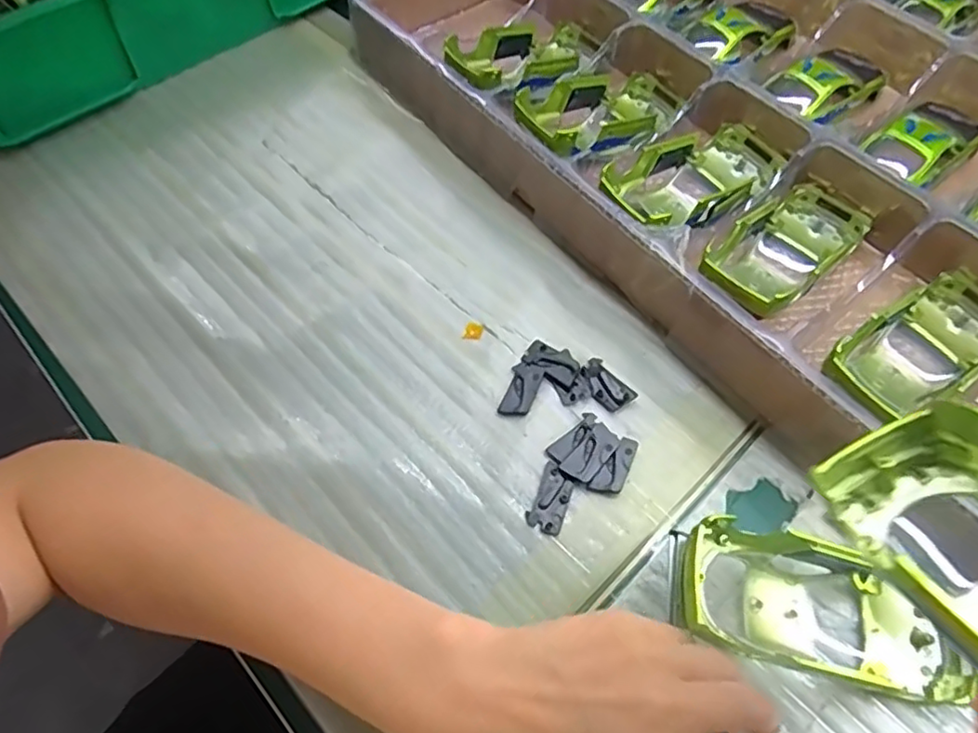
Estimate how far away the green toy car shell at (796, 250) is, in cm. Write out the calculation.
Endpoints: (729, 294), (837, 197)
Physical span ~ 8.6 cm
Span in the image = sqrt((837 - 729)**2 + (294 - 197)**2) = 145 px
Focal length ~ 620 px
Depth = focal length * physical span / span in the image = 620 * 8.6 / 145 = 36.8 cm
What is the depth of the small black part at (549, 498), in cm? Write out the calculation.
Endpoints: (557, 465), (532, 527)
Physical span ~ 3.4 cm
Span in the image = sqrt((557 - 532)**2 + (527 - 465)**2) = 67 px
Depth = focal length * physical span / span in the image = 620 * 3.4 / 67 = 31.5 cm
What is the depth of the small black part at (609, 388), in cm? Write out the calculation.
Endpoints: (584, 365), (626, 405)
Physical span ~ 3.3 cm
Span in the image = sqrt((626 - 584)**2 + (405 - 365)**2) = 58 px
Depth = focal length * physical span / span in the image = 620 * 3.3 / 58 = 35.3 cm
